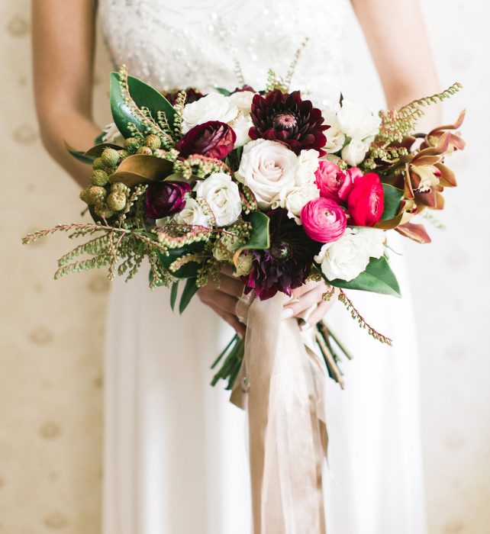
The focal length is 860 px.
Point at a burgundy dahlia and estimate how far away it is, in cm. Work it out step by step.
Location: (282, 258)
Opposite edges: (262, 300), (296, 224)
Apparent size = sqrt((296 - 262)^2 + (300 - 224)^2) = 83 px
Real size ≈ 8.3 cm
Distance from the camera = focal length * real size / apparent size = 860 * 8.3 / 83 = 86.0 cm
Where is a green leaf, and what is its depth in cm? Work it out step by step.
Location: (372, 279)
Opposite edges: (327, 281), (395, 278)
Apparent size = sqrt((395 - 327)^2 + (281 - 278)^2) = 68 px
Real size ≈ 7.1 cm
Distance from the camera = focal length * real size / apparent size = 860 * 7.1 / 68 = 89.8 cm
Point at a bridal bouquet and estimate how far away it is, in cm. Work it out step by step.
Location: (256, 192)
Opposite edges: (24, 241), (454, 183)
Apparent size = sqrt((454 - 24)^2 + (241 - 183)^2) = 434 px
Real size ≈ 43.6 cm
Distance from the camera = focal length * real size / apparent size = 860 * 43.6 / 434 = 86.4 cm
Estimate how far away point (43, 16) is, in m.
1.238
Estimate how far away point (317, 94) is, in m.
1.203
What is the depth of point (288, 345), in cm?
99.9
